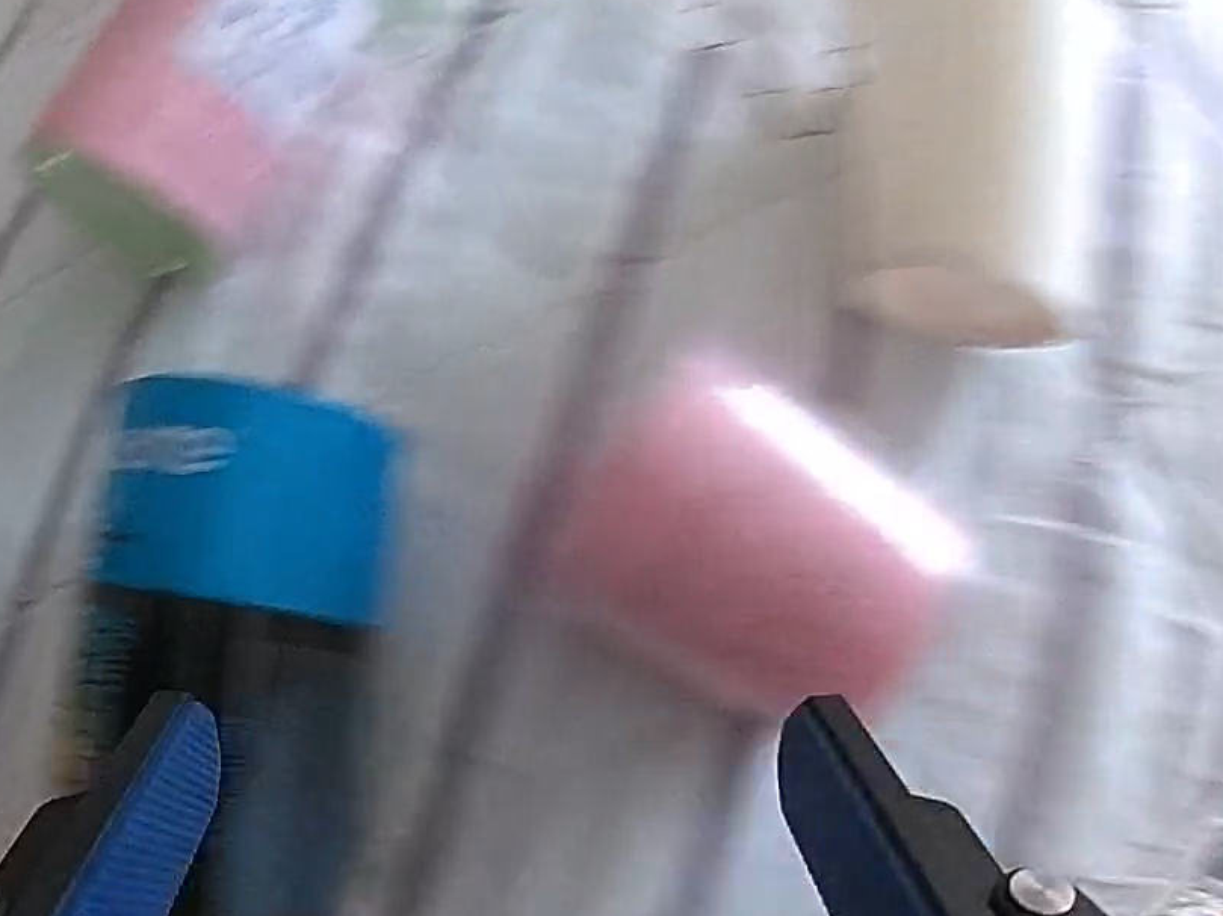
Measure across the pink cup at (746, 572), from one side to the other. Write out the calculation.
Physical size ≈ 5.3 cm
Edges: (671, 673), (845, 441)
Size in the image = sqrt((845 - 671)^2 + (673 - 441)^2) = 290 px
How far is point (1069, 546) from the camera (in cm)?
19.1
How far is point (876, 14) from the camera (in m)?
0.193
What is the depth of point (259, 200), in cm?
22.8
